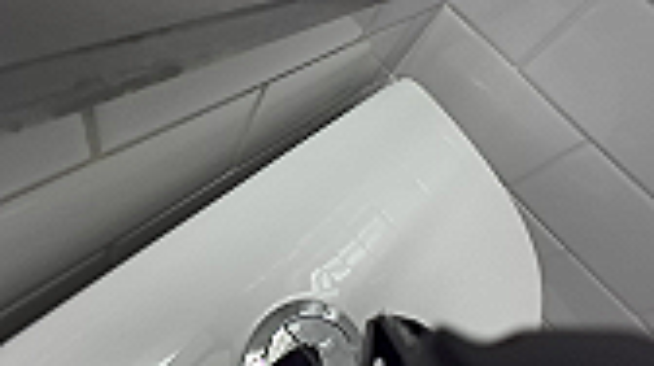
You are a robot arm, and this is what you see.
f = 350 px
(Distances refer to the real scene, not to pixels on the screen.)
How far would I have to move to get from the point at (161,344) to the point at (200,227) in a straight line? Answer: ~5.4 centimeters
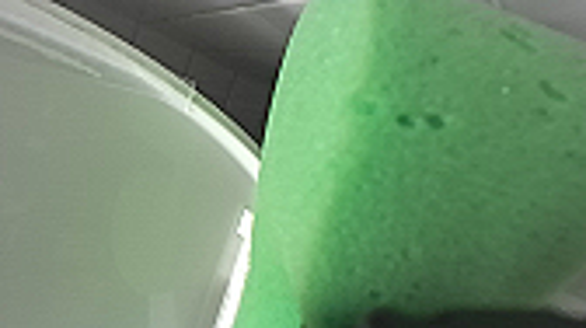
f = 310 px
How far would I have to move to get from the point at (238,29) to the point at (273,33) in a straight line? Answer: ~4.6 centimeters
